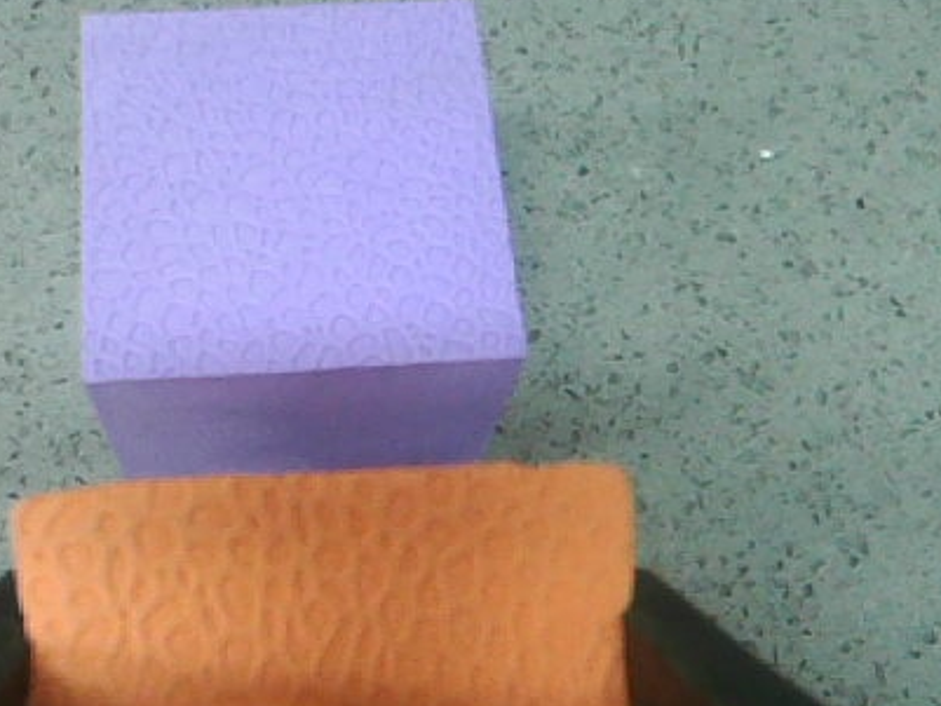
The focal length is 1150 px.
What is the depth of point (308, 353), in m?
0.155
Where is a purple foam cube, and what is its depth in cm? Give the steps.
Location: (301, 280)
Endpoints: (82, 247), (507, 229)
Span in the image = √((507 − 82)² + (247 − 229)²) = 425 px
Real span ≈ 6.0 cm
Depth = focal length × real span / span in the image = 1150 × 6.0 / 425 = 16.2 cm
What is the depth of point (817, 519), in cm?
20.8
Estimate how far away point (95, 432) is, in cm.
21.3
